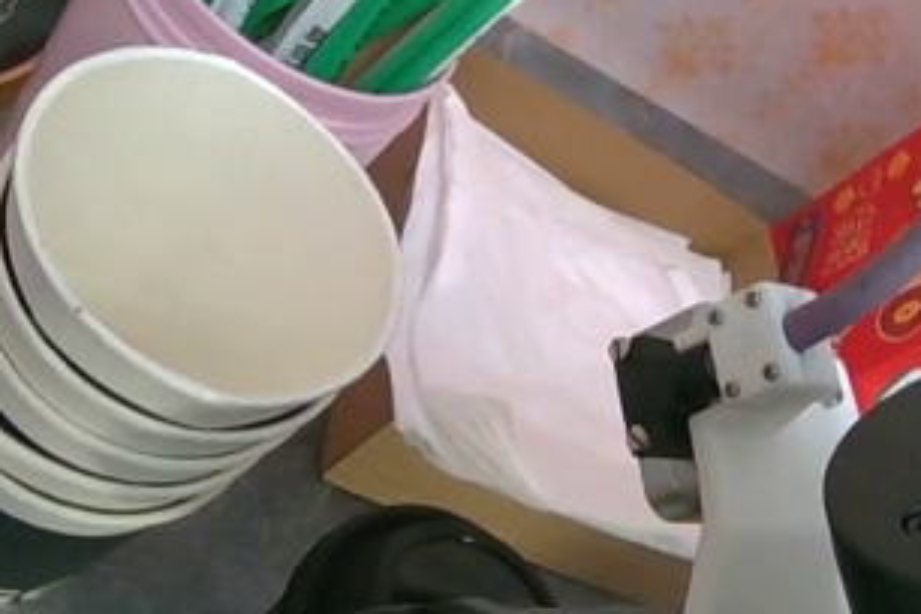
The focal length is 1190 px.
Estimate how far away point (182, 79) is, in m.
0.27
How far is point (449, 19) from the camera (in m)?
0.34
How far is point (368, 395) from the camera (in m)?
0.43
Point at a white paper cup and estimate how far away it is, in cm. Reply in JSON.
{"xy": [203, 248], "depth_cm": 30.8}
